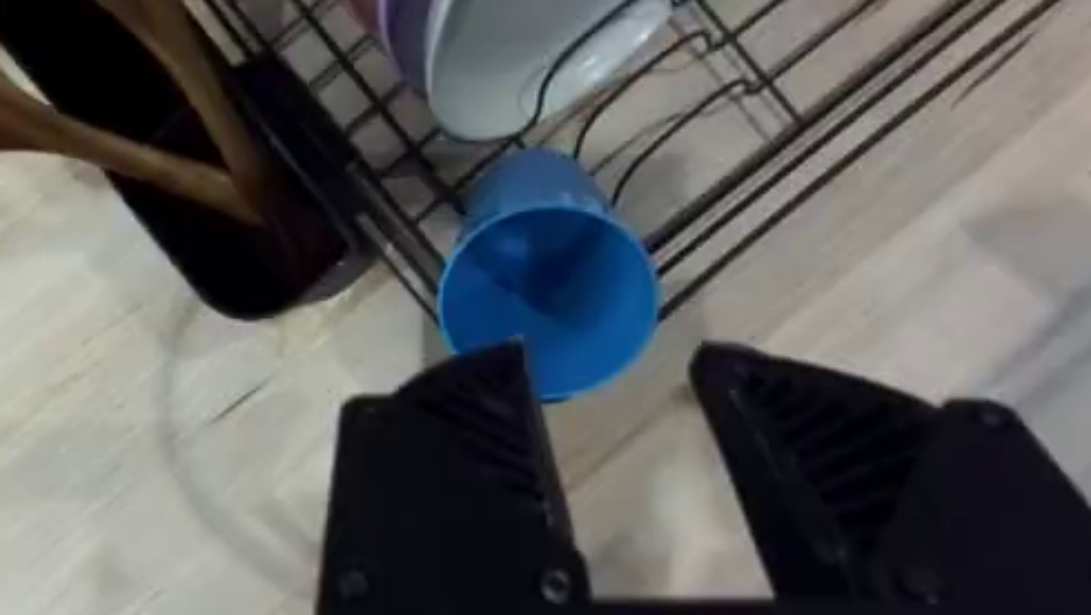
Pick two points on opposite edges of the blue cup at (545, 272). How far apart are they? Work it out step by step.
Real span ≈ 7.6 cm
Edge pixels: (461, 227), (653, 331)
Apparent span = √((653 - 461)² + (331 - 227)²) = 218 px
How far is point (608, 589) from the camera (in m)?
0.39
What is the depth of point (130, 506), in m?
0.39
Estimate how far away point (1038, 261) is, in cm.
39.5
